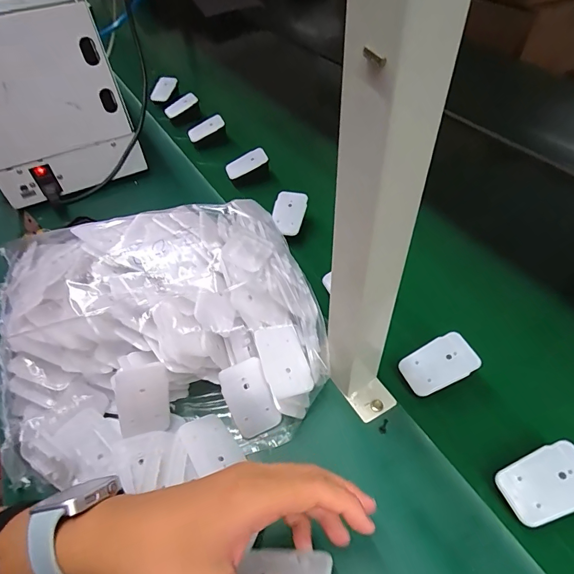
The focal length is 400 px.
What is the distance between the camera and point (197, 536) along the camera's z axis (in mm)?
222

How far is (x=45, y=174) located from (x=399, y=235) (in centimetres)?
58.0

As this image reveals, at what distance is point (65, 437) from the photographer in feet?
1.16

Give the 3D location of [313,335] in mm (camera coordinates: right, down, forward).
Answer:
(26, 46, 377)

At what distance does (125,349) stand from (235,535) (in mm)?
216

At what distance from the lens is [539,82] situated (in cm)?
139.6

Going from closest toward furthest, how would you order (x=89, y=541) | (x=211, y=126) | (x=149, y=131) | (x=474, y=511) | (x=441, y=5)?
1. (x=441, y=5)
2. (x=89, y=541)
3. (x=474, y=511)
4. (x=149, y=131)
5. (x=211, y=126)

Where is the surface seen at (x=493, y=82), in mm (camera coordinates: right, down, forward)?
(663, -657, 1273)

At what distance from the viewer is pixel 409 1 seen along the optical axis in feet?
0.49

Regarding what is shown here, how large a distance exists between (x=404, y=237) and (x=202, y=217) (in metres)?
0.25

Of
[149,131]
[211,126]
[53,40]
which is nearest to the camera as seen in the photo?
[53,40]

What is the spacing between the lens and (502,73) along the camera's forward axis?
1.24 meters

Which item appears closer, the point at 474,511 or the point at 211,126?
the point at 474,511

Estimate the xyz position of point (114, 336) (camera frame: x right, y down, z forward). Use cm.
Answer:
(-16.6, 4.7, 38.0)

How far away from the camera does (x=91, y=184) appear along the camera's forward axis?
61.8 centimetres

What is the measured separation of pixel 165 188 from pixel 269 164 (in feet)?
0.62

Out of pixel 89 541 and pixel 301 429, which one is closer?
pixel 89 541

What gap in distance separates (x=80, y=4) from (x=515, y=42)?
46.47 inches

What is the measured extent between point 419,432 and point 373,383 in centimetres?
5.9

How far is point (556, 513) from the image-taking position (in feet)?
0.98

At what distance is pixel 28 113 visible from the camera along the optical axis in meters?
0.57

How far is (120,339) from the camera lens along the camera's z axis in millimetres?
380

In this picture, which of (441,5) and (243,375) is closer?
(441,5)
